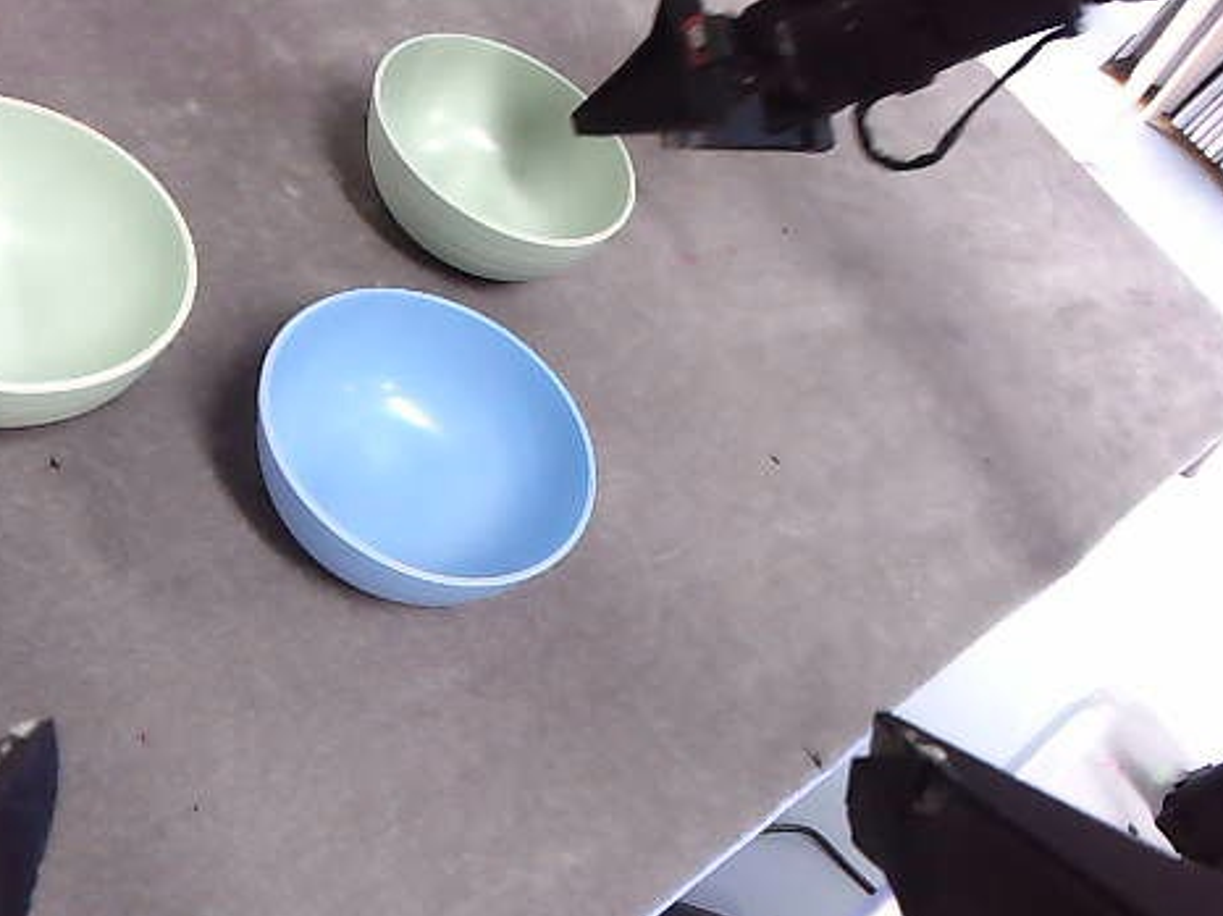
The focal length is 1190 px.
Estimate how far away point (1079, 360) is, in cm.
78.5
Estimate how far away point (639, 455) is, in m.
0.572
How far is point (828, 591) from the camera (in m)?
0.573
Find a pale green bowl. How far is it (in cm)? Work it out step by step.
Position in the image: (486, 174)
Edge pixels: (388, 55), (586, 253)
Span in the image = √((586 - 388)² + (253 - 55)²) = 280 px
Actual span ≈ 14.1 cm
Depth = focal length · actual span / span in the image = 1190 · 14.1 / 280 = 59.9 cm
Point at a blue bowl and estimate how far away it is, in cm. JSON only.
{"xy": [429, 458], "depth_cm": 50.9}
